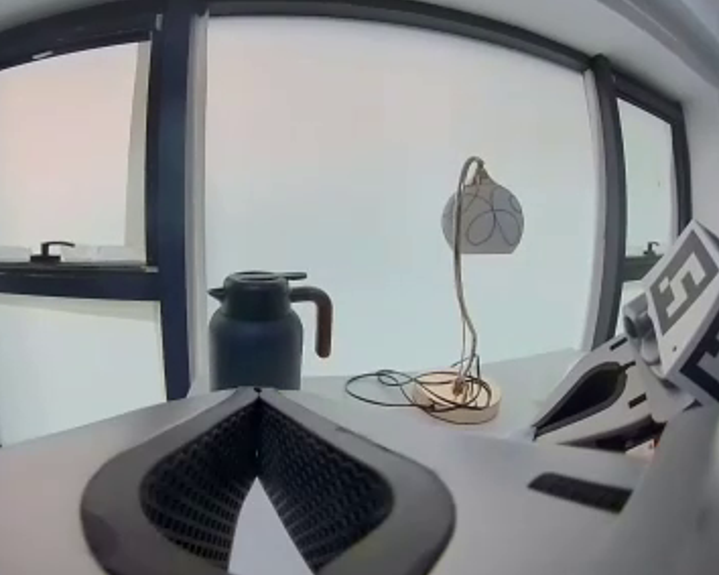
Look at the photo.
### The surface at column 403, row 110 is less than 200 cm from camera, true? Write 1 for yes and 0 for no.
1

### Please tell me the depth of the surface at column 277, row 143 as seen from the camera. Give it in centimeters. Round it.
Roughly 79 cm

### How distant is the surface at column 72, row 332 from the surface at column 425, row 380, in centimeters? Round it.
Roughly 100 cm

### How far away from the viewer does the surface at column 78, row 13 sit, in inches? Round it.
Roughly 17 in

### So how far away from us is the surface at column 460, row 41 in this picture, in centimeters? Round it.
Roughly 90 cm

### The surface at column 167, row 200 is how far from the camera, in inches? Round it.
Roughly 26 in

